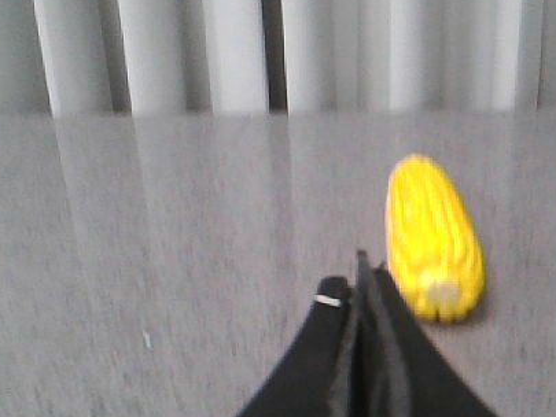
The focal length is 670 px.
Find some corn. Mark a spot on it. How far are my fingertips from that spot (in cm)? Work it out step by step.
Where the fingertips would meet: pixel (364, 325), depth ~ 11.7 cm
Corn: pixel (435, 253), depth ~ 35.1 cm
Ahead = object depth - fingertip depth = 35.1 - 11.7 = 23.4 cm
Right of the fingertips ~ 4.3 cm
Down from the fingertips ~ 2.7 cm
Distance = sqrt(ahead**2 + right**2 + down**2) = sqrt(23.4**2 + 4.3**2 + 2.7**2) = 23.9 cm
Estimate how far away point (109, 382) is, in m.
0.325
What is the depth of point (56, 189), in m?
0.549
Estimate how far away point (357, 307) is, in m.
0.099
